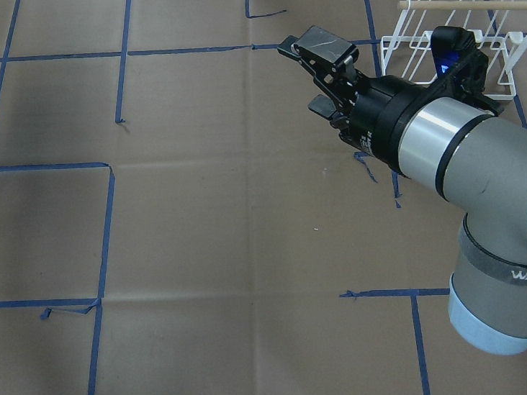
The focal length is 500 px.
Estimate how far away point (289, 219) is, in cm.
83.5
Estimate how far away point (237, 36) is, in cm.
99.3
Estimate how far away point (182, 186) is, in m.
0.869
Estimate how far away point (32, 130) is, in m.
0.938
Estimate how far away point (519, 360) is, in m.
0.730
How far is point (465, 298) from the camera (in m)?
0.415
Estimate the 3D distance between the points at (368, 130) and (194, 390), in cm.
50.2
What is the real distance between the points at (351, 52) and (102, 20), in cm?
73.3
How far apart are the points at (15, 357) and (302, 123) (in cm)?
60.3
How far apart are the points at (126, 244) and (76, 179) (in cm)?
15.8
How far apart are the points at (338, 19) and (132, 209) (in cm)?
54.5
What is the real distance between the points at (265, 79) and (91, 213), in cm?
40.0
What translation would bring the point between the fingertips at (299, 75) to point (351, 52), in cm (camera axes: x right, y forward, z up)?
3.2, -11.5, -0.1
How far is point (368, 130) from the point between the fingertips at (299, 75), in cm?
14.5
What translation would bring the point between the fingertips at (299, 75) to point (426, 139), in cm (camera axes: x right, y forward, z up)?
7.9, -16.4, -8.0
